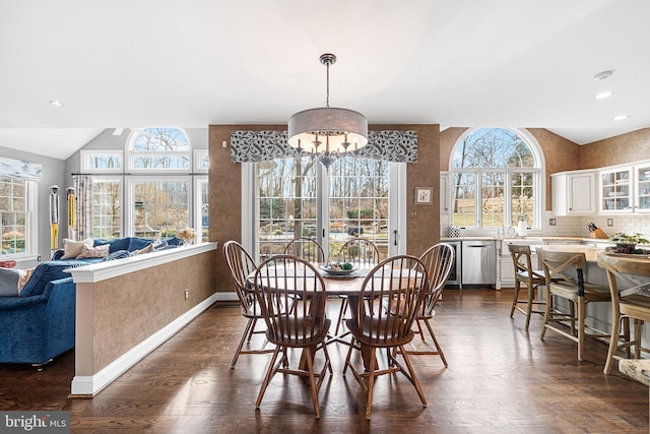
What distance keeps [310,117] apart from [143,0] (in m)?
1.29

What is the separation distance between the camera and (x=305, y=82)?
10.6 ft

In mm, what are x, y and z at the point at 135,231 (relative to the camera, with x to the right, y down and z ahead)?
(-4105, 308, 6730)

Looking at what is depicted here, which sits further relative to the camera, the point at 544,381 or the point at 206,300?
the point at 206,300

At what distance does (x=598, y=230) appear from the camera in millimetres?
5477

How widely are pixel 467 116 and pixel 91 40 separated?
422cm

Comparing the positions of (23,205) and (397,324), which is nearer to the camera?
(397,324)

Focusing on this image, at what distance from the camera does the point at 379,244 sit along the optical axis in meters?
4.70

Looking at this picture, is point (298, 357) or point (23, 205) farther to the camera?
point (23, 205)

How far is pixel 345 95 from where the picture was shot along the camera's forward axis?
3.54 metres

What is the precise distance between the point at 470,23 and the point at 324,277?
2.19 m

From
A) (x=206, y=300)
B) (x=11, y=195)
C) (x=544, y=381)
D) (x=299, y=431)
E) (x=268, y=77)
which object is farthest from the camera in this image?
(x=11, y=195)

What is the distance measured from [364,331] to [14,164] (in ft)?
23.8

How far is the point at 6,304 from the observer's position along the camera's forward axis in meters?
2.39

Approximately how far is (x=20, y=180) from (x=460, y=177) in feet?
28.0

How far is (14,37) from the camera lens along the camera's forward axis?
7.97ft

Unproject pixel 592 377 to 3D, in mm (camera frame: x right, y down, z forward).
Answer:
(2035, 1220, 2361)

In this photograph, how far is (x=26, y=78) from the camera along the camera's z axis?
10.3 ft

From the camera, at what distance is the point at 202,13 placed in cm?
214

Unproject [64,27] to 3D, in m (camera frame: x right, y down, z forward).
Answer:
(-1.94, -1.41, 2.32)

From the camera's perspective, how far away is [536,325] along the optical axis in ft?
11.5

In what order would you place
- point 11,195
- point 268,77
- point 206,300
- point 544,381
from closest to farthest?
point 544,381 → point 268,77 → point 206,300 → point 11,195

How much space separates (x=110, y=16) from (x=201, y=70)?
0.86 meters
